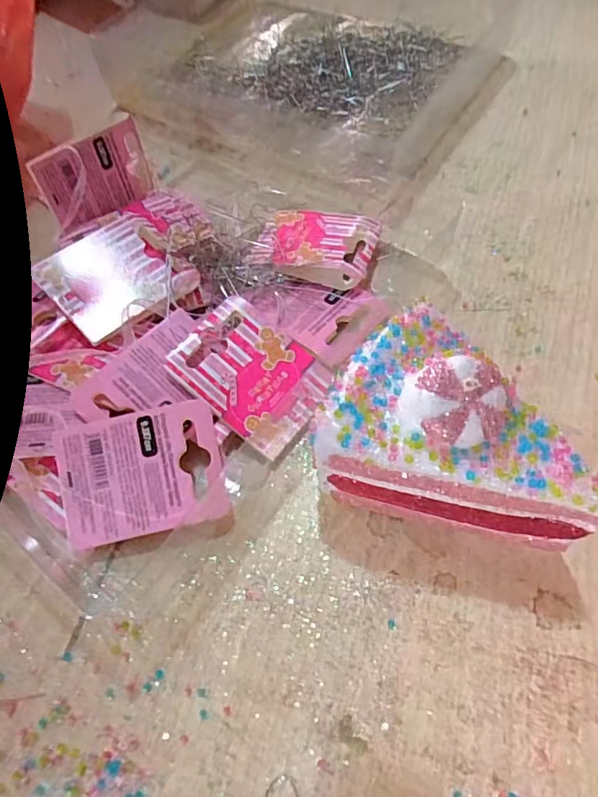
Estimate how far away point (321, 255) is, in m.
0.243
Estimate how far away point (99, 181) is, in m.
0.253
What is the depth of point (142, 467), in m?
0.188
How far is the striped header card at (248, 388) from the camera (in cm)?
21.0
